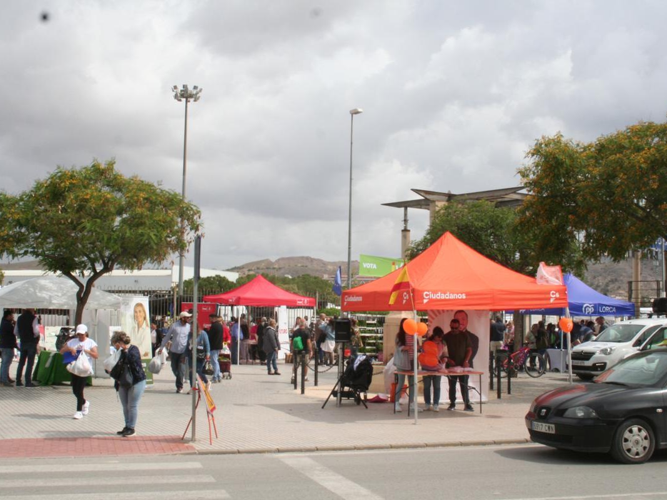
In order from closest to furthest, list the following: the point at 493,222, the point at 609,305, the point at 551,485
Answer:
the point at 551,485, the point at 609,305, the point at 493,222

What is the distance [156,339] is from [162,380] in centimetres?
673

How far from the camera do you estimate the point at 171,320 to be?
3107 centimetres

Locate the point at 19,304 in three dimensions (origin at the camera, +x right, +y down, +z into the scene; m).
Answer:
(-7.42, 1.29, 17.68)

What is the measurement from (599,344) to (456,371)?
10.2m

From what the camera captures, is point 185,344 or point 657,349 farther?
point 185,344

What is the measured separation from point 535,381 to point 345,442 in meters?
12.9

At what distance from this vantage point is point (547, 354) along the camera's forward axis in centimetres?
2563

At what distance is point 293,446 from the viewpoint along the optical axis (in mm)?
10927

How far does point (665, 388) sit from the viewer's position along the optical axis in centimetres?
980

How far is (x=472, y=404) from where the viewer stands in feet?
54.0

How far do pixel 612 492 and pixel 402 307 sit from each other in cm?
622

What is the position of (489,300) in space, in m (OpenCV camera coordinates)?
(2.93, 0.96, 14.07)

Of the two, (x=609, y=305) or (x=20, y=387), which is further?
(x=609, y=305)

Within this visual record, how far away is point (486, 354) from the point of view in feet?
54.9

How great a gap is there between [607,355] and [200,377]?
13.5 metres

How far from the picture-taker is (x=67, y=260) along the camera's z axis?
17.9 m

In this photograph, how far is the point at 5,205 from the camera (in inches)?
681

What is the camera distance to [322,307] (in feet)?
140

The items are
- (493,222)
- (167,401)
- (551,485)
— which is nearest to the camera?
(551,485)

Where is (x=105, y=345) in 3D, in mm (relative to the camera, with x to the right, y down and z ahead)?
(-5717, 2395, 18797)

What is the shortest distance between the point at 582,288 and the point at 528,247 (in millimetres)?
3333

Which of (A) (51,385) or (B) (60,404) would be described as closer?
(B) (60,404)
